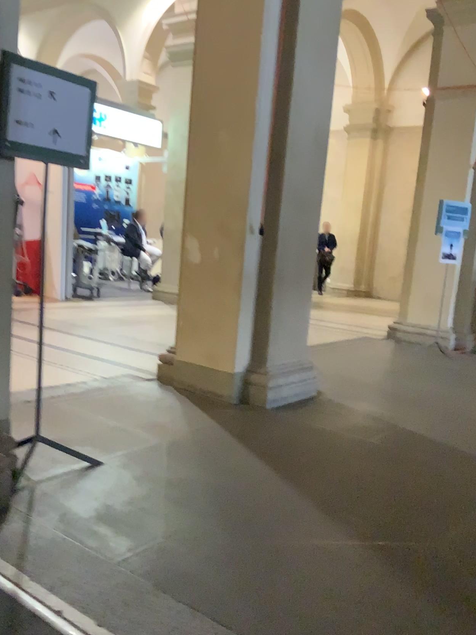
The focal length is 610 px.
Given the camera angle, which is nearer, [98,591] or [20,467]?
[98,591]

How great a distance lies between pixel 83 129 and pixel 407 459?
2.44 metres

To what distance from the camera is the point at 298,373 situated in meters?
4.64

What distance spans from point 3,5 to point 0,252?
3.28 ft

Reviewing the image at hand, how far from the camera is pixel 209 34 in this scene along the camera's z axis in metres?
4.28

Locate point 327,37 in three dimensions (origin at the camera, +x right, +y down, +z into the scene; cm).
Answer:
(61, -190, 419)

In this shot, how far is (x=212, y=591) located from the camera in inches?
78.3

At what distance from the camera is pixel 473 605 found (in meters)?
2.02

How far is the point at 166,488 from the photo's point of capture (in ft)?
9.14

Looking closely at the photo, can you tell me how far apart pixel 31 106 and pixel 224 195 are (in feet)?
6.07

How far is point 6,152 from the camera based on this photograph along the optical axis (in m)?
2.53

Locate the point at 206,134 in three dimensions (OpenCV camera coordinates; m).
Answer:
(-0.22, -1.28, 4.33)

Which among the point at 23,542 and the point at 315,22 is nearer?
the point at 23,542

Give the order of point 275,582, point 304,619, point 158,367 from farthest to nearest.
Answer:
1. point 158,367
2. point 275,582
3. point 304,619

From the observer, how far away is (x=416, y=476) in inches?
125

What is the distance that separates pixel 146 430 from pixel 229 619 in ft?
6.05

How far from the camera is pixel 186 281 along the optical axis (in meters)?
4.49

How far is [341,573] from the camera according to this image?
2160mm

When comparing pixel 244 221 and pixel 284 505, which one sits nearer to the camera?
pixel 284 505

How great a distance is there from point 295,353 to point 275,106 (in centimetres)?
178

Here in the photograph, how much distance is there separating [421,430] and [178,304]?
77.9 inches

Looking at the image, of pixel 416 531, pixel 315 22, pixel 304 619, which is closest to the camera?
pixel 304 619

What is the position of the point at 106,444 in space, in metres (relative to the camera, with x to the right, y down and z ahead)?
(-0.71, 0.69, 3.28)
